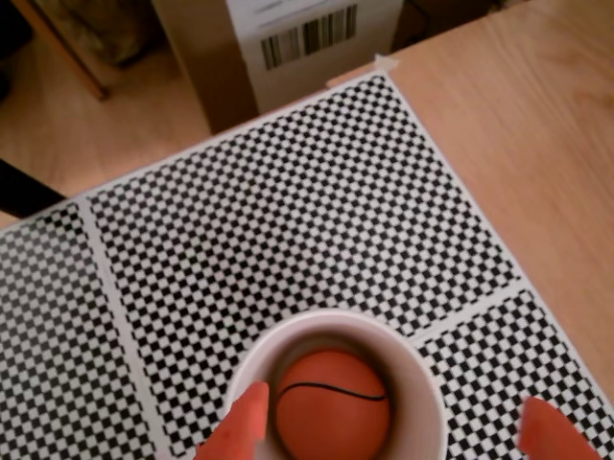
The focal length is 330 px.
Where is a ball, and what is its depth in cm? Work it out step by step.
Position in the image: (333, 404)
Edges: (276, 405), (389, 405)
Apparent size = 389 − 276 = 113 px
Actual size ≈ 5.6 cm
Distance from the camera = focal length × actual size / apparent size = 330 × 5.6 / 113 = 16.4 cm
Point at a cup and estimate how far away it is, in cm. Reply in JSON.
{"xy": [418, 426], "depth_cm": 14.6}
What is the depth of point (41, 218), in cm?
26.0
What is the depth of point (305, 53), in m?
0.414
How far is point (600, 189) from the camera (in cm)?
26.1
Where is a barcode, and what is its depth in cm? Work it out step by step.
Position in the image: (327, 31)
Edges: (262, 56), (355, 20)
Apparent size = √((355 − 262)² + (56 − 20)²) = 100 px
Actual size ≈ 11.9 cm
Distance from the camera = focal length × actual size / apparent size = 330 × 11.9 / 100 = 39.3 cm
